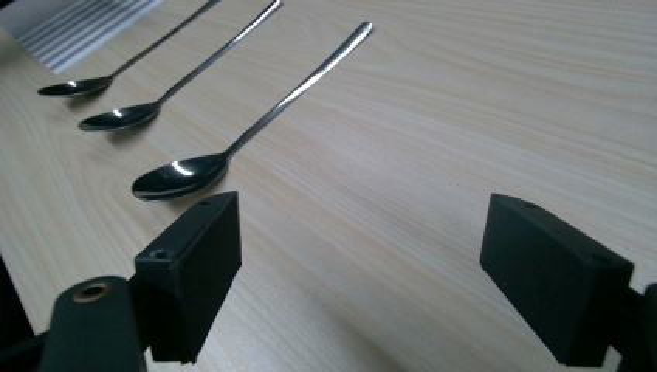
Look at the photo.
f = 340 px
What is the distance between the camera and the surface at (x=360, y=48) in cm? Number only. 22
I'm trying to figure out if the surface at (x=129, y=81) or the surface at (x=157, y=163) is closer to the camera. Which? surface at (x=157, y=163)
Check: the surface at (x=385, y=306) nearer than 20 cm to camera? Answer yes or no. yes
